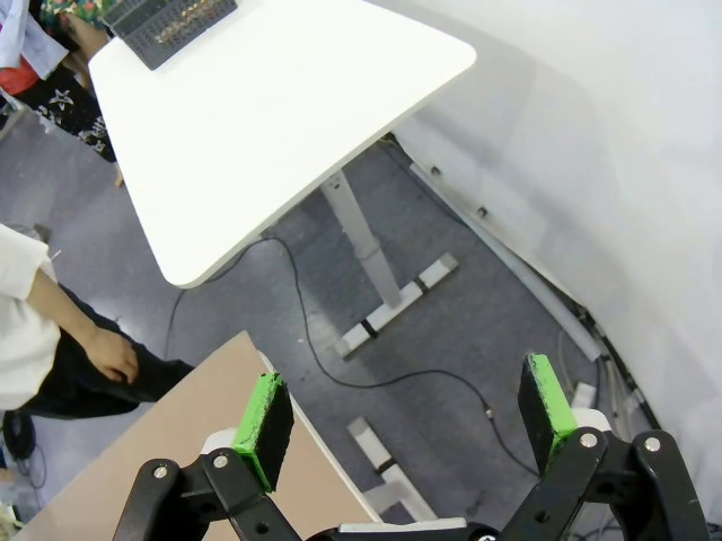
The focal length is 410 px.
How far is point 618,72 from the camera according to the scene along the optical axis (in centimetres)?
47.9

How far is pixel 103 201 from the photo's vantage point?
2.067m

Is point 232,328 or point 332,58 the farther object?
point 232,328

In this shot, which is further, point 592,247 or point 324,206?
point 324,206

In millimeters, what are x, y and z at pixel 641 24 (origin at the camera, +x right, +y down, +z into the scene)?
(375, -342, 375)

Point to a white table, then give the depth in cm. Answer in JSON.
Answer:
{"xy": [272, 113], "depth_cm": 59.7}

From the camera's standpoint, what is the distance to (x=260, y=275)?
5.148 feet

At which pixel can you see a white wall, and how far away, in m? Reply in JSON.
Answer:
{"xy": [609, 135], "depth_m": 0.593}

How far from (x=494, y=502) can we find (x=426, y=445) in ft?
0.931

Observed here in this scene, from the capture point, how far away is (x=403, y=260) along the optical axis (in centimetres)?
144.3

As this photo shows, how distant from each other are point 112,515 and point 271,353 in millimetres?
1024

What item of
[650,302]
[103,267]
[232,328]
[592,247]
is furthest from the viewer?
[103,267]

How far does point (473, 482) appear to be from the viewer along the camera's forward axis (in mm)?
1105

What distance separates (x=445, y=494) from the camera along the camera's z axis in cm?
111.4

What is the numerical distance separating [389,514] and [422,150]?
1241 mm

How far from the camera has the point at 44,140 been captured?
8.988 ft

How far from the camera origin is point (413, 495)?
3.679 ft

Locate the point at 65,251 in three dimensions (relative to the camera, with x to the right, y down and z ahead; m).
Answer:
(-1.790, -0.162, 2.003)

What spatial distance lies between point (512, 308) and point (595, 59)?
901 millimetres
